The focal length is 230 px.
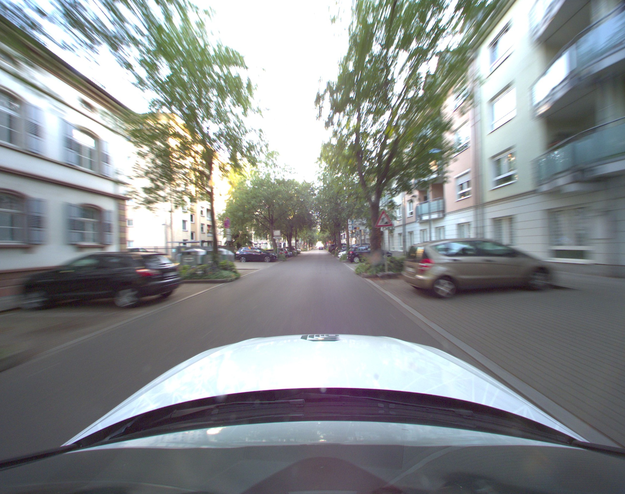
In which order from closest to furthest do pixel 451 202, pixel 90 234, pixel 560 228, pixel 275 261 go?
pixel 560 228 → pixel 90 234 → pixel 451 202 → pixel 275 261

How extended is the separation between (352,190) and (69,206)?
12912 millimetres

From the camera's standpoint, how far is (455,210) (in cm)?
1493

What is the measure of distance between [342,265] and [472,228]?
9132 mm

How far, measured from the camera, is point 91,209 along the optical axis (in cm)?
1177

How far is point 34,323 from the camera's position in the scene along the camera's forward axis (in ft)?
17.8

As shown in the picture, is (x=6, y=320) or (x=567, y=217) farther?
(x=567, y=217)

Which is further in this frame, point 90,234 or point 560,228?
point 90,234

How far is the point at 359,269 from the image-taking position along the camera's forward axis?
12617 mm

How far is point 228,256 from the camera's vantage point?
41.2 feet

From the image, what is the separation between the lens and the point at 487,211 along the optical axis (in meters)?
12.2

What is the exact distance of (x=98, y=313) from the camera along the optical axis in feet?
20.3

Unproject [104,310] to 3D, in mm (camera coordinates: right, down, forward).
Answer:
(-5878, 1776, 6468)

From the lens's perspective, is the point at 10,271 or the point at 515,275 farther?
the point at 10,271

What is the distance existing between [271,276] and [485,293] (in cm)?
941

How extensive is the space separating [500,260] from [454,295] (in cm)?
151

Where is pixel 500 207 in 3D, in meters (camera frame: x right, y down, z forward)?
(8.86, -1.81, 11.29)

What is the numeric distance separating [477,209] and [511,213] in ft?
7.43

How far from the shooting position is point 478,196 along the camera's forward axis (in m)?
12.8

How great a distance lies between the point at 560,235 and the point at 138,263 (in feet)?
47.2

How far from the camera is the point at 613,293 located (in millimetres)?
5118

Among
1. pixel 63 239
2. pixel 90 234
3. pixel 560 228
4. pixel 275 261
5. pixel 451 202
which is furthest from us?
pixel 275 261

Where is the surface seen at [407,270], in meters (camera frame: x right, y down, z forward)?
(2.85, 0.77, 7.32)
